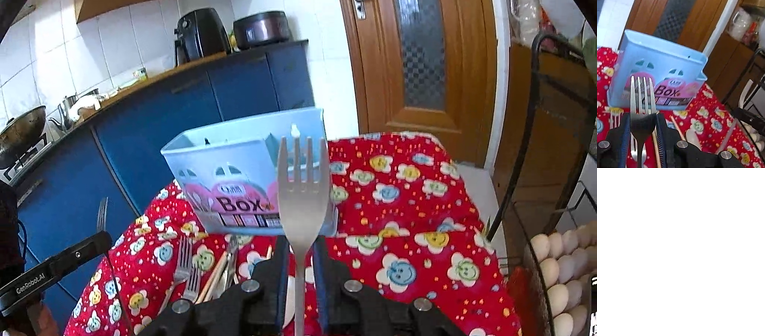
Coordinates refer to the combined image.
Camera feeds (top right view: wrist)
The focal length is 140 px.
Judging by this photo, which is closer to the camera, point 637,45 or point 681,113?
point 637,45

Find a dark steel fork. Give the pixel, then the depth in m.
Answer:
(641, 123), 0.113 m

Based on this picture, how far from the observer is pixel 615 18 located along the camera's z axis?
1220mm

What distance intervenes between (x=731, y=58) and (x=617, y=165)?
47.55 inches

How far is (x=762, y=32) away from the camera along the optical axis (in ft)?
2.318

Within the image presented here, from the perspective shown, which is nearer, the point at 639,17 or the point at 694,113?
the point at 694,113

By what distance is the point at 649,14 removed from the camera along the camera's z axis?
1274mm

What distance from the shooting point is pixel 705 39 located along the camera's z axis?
4.961 feet

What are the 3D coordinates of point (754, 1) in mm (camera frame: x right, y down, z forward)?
(716, -710, 1026)

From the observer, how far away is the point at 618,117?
22.1cm

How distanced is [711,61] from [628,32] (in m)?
1.256

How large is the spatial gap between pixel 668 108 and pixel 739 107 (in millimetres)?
153

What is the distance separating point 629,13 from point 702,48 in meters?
0.871

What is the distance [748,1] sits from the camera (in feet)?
3.618

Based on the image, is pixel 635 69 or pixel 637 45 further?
pixel 635 69

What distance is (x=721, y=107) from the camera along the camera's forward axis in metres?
0.482

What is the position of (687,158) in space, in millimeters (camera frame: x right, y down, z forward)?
(6, 41, 72)

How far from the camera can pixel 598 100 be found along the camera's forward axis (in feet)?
0.810
